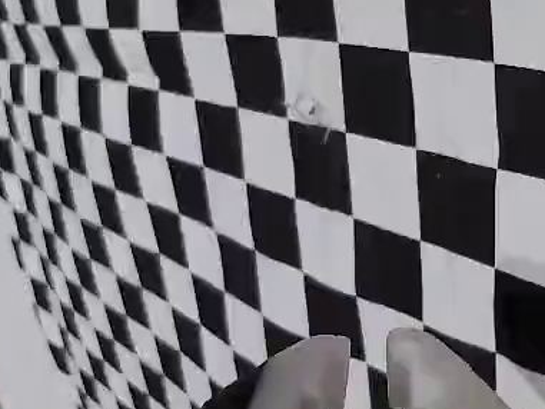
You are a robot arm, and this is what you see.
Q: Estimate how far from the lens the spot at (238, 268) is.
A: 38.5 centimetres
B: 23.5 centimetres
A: B
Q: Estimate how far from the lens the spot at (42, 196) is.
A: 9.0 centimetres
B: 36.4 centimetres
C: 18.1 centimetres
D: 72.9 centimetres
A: B
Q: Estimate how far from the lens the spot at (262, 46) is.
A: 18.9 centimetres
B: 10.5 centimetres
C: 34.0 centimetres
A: A
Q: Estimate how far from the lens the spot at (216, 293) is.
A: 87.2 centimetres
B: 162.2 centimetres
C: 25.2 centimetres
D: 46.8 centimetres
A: C
